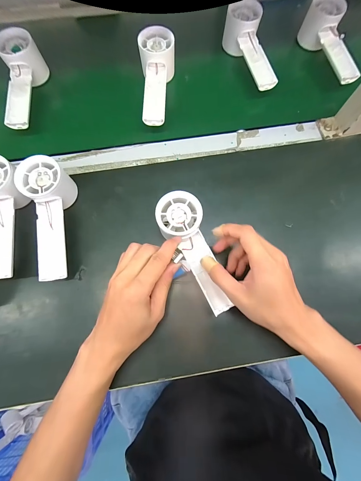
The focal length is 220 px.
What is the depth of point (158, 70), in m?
0.334
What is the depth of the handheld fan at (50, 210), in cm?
29.7
